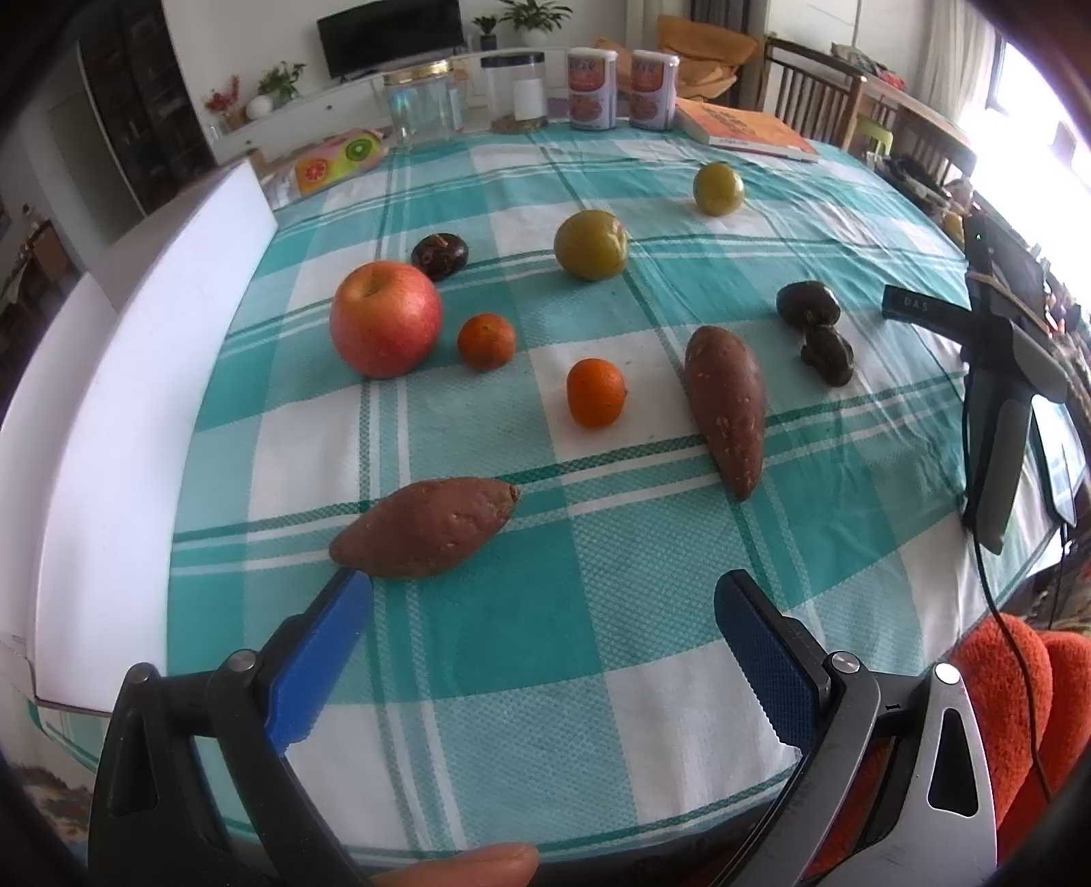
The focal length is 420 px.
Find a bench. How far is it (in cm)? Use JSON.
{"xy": [517, 642], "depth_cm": 16.0}
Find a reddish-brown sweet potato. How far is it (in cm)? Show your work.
Pixel: (425, 527)
Opposite edges: (405, 486), (447, 570)
Size in the image = √((447 - 405)² + (570 - 486)²) = 94 px
Real size ≈ 3.7 cm
Depth = focal length × real size / size in the image = 420 × 3.7 / 94 = 16.5 cm
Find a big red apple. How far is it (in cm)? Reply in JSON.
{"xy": [384, 318], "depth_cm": 19.2}
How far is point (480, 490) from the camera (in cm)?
15.9
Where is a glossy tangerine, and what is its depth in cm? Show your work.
Pixel: (594, 393)
Opposite edges: (596, 357), (596, 430)
Size in the image = 430 - 357 = 73 px
Real size ≈ 3.4 cm
Depth = focal length × real size / size in the image = 420 × 3.4 / 73 = 19.6 cm
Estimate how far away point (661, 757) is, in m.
0.13
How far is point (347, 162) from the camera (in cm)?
37.5
